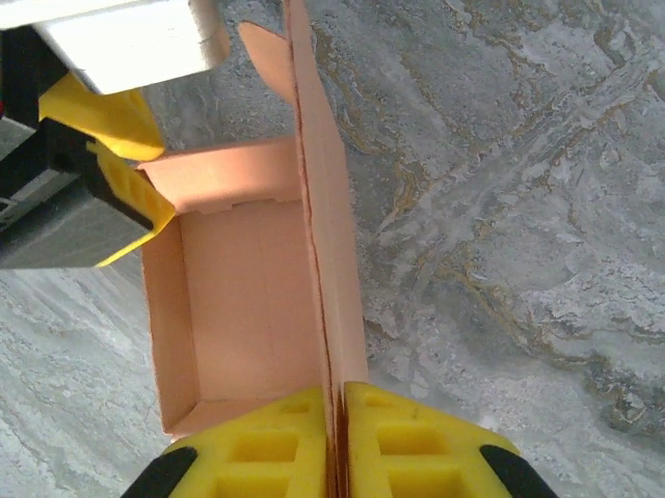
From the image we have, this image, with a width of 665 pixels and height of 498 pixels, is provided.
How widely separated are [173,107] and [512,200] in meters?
0.215

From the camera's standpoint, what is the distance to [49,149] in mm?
118

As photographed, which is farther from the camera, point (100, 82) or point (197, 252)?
point (197, 252)

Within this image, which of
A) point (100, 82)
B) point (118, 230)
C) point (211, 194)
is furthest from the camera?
point (211, 194)

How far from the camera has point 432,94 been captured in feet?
0.795

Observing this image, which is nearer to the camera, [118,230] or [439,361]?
[118,230]

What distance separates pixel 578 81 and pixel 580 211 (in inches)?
3.04

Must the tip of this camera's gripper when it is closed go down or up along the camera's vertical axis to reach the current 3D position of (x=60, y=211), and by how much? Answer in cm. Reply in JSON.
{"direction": "up", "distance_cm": 4.8}

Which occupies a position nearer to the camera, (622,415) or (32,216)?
(32,216)

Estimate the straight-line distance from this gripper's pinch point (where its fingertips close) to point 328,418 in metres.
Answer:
0.027

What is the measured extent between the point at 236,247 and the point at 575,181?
0.678ft

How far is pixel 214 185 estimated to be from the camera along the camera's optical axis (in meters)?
0.224

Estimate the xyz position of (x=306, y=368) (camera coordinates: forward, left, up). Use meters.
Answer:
(0.244, 0.017, -0.072)

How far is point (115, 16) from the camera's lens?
0.097 m

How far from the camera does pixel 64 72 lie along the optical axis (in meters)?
0.153

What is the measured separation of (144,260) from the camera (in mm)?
221

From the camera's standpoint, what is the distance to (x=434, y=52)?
0.793 feet

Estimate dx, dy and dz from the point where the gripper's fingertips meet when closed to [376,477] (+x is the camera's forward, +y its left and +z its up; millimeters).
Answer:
(-37, -5, 3)

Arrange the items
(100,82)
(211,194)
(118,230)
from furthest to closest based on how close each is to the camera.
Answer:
(211,194), (118,230), (100,82)

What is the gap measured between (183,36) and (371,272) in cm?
16.9

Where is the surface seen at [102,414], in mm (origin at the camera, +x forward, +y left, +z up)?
(256, 147, -105)

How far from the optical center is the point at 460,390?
0.246 m

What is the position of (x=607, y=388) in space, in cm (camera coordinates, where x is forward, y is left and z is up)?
(24.2, -16.5, -8.4)

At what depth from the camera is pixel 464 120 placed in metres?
0.242

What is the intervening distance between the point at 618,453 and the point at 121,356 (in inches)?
12.27

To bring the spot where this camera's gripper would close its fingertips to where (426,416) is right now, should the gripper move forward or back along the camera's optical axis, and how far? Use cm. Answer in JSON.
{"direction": "back", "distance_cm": 2.0}

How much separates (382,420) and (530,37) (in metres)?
0.253
